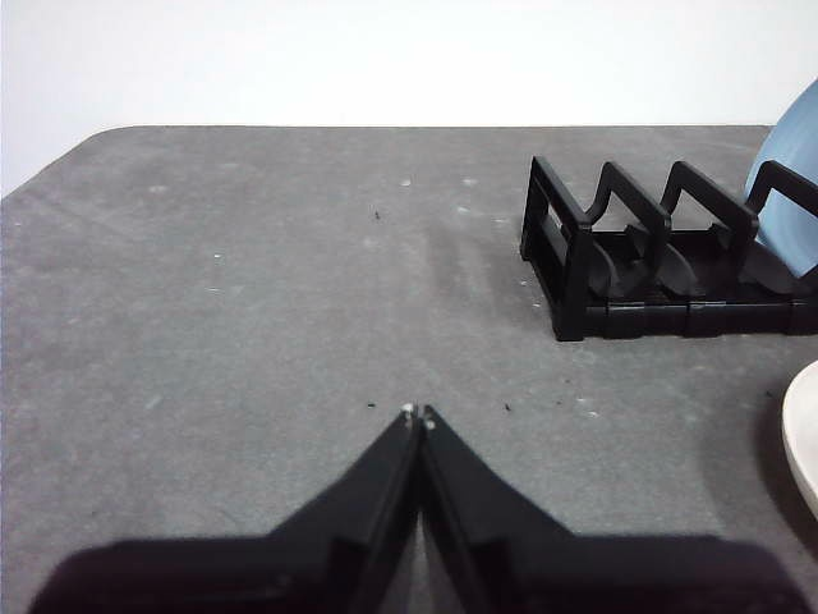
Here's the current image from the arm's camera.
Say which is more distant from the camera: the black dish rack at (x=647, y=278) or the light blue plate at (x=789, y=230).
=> The light blue plate.
